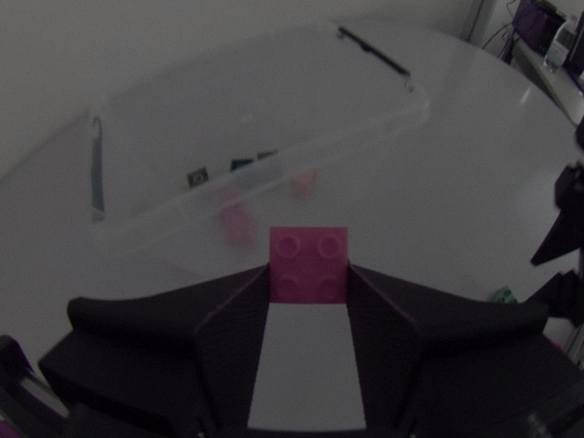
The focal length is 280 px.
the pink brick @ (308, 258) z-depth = 10.5 centimeters
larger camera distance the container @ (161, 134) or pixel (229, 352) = the container @ (161, 134)
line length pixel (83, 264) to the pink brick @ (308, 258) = 38.2 centimeters
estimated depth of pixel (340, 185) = 30.6 centimeters
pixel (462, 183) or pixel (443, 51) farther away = pixel (443, 51)
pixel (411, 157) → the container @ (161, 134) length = 35.0 centimeters
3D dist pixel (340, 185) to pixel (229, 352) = 26.6 centimeters
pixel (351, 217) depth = 34.1 centimeters
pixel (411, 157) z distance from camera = 38.3 centimeters
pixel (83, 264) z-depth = 31.7 centimeters
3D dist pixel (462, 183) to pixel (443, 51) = 45.7 centimeters
